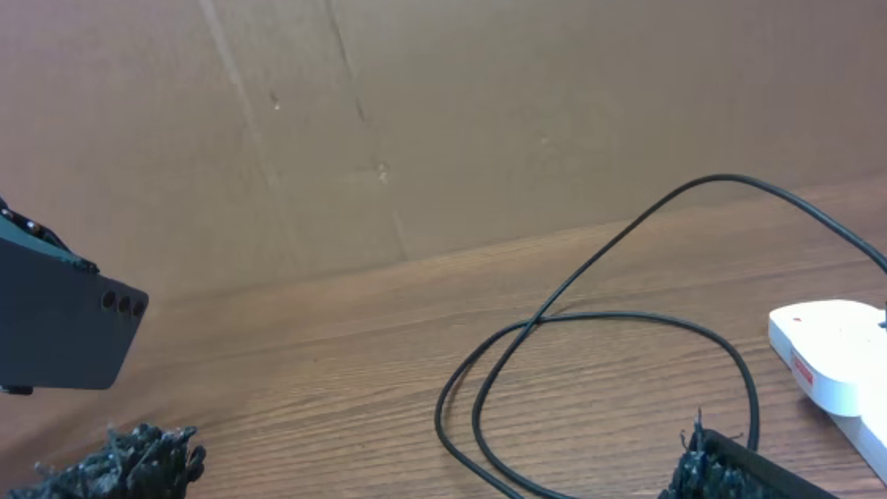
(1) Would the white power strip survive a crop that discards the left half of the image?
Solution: yes
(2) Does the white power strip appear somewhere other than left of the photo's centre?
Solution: yes
